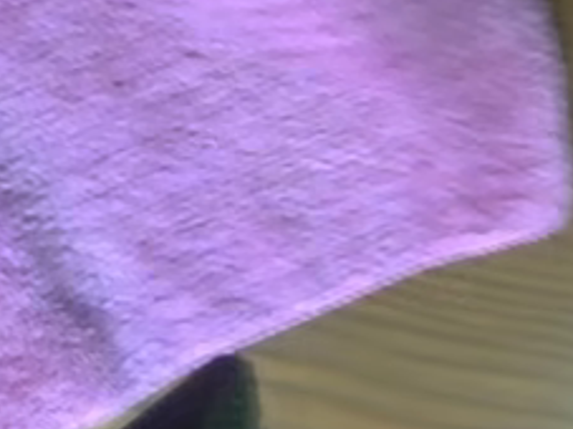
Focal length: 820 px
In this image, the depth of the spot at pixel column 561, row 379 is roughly 24.3 cm.
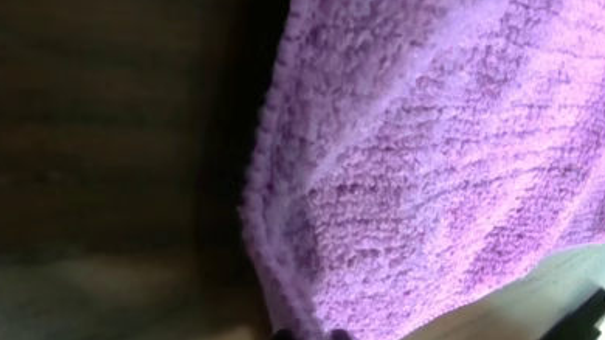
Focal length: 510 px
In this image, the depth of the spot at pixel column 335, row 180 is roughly 9.1 cm.
